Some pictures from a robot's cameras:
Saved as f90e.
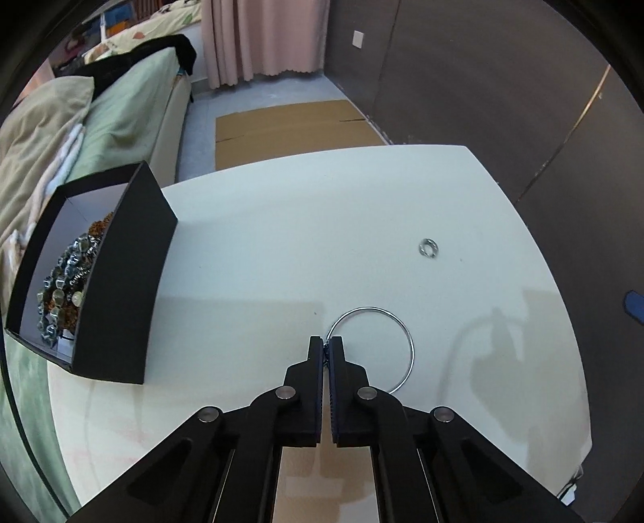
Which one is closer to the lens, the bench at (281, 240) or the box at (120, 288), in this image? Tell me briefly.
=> The box is in front.
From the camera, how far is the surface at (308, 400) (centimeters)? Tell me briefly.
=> The camera is 8.0 cm from the surface at (308, 400).
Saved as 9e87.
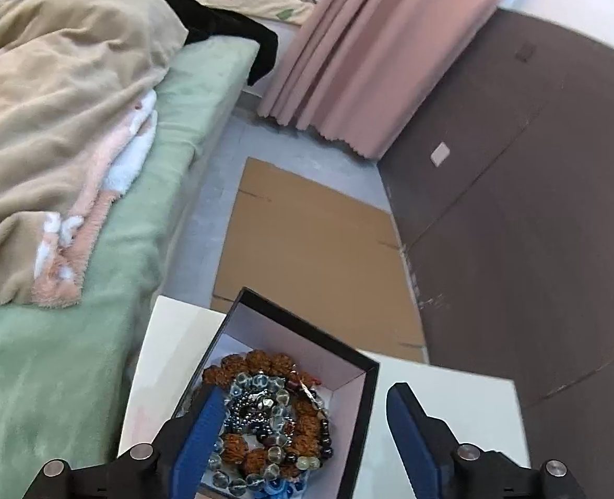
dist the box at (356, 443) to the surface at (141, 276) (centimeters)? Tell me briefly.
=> About 21.4 cm, straight-line.
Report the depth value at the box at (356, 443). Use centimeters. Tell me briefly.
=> Somewhere near 16.2 cm.
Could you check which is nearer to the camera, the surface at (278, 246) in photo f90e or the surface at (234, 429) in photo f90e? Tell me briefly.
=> It's the surface at (234, 429) in photo f90e.
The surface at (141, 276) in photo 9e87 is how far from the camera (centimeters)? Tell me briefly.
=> About 25.0 cm.
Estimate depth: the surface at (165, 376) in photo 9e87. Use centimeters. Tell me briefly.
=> The surface at (165, 376) in photo 9e87 sits about 18.6 cm away.
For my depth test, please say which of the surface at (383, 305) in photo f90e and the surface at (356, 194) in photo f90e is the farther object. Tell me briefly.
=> The surface at (356, 194) in photo f90e is farther.
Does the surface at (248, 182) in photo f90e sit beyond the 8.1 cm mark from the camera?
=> yes
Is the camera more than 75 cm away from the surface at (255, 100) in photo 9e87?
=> yes
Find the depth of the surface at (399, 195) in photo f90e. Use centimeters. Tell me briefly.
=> About 17.7 cm from the camera.
